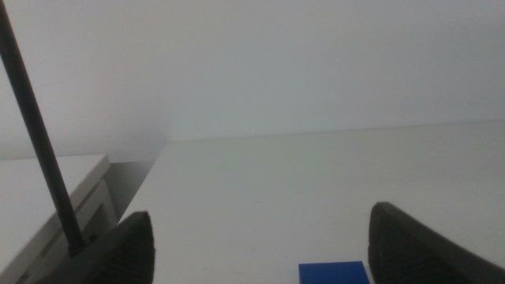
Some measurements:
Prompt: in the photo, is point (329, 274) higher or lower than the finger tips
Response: lower

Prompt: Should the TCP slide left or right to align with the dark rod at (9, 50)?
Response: left

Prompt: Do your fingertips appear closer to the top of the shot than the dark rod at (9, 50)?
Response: no

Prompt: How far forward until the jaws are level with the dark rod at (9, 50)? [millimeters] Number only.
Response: 271

